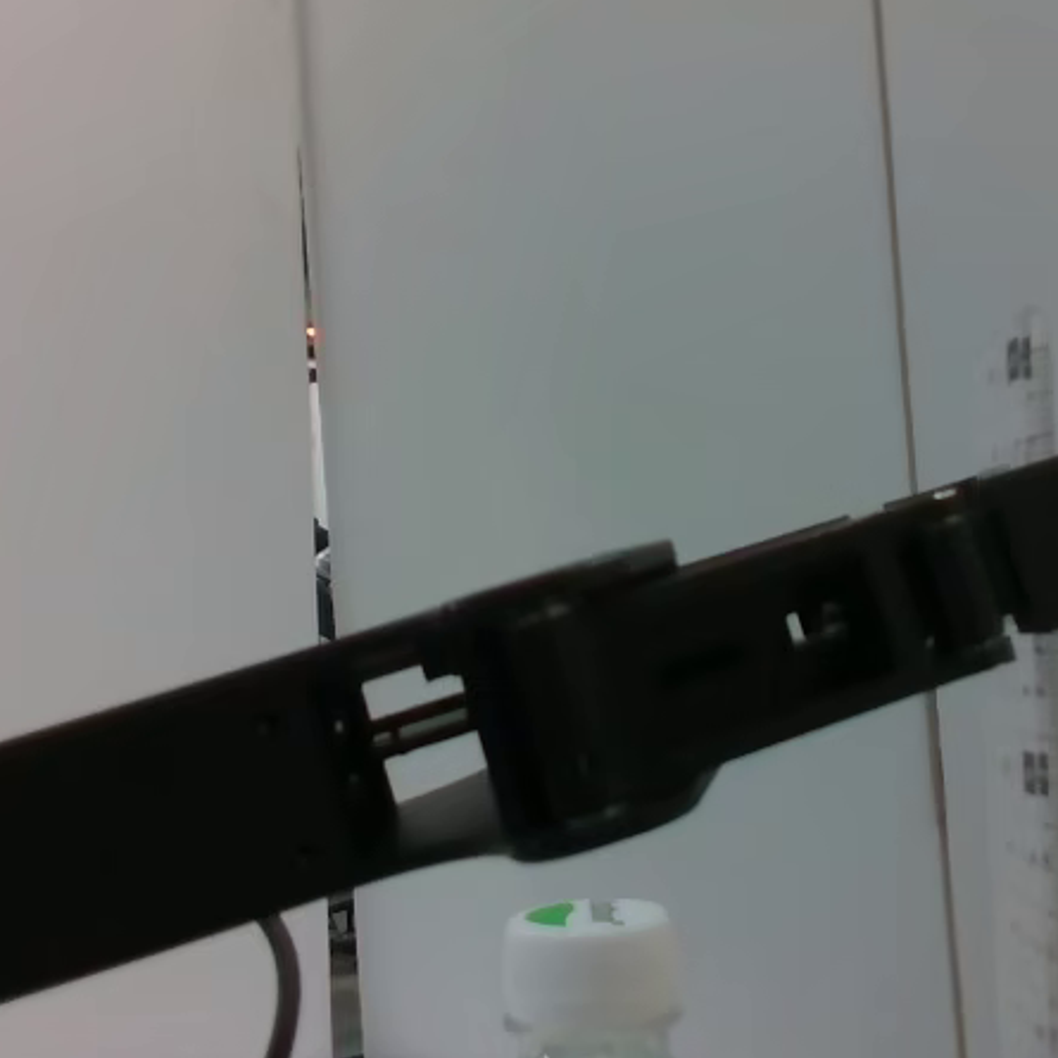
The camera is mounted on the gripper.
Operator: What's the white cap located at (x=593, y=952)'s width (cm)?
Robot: 3.1 cm
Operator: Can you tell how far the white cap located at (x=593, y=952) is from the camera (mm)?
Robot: 253 mm
